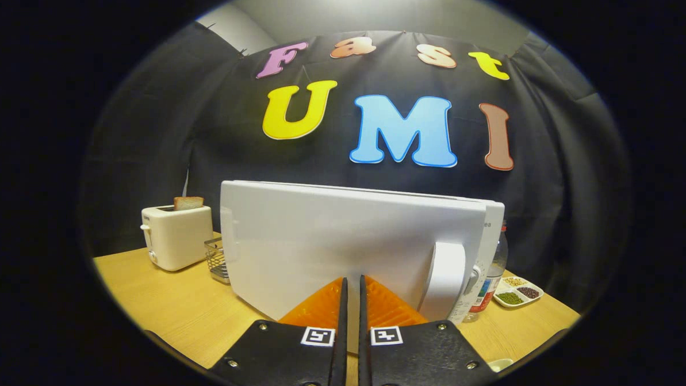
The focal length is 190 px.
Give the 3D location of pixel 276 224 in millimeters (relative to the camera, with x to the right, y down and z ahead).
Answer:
(-63, 34, 169)

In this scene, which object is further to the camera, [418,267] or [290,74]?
[290,74]

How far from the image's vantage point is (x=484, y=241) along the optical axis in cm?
16.7

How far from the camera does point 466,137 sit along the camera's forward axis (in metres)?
0.491

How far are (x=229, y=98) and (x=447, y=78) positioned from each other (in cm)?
100.9

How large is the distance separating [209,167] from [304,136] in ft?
1.652

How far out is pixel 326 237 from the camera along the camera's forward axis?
5.70 inches

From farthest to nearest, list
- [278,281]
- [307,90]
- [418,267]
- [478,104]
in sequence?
[307,90], [478,104], [278,281], [418,267]

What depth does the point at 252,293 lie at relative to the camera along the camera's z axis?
207mm

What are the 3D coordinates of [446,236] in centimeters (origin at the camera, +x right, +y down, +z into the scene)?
(7.0, 3.3, 11.0)

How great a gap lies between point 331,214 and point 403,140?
48.1cm

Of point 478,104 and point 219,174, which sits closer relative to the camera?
point 478,104

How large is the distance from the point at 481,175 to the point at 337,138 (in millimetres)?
490

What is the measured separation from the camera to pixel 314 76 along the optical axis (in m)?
0.645

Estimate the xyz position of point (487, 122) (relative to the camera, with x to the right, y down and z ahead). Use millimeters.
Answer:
(502, -301, 473)

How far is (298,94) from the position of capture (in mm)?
642

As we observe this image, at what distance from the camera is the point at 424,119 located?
521 mm

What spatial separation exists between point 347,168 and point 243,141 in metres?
0.461

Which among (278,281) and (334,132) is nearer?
(278,281)

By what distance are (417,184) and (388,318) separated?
50.1cm

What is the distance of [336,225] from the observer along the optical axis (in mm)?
141

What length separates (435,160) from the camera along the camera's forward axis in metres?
0.512

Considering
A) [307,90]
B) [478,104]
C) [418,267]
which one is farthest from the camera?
[307,90]
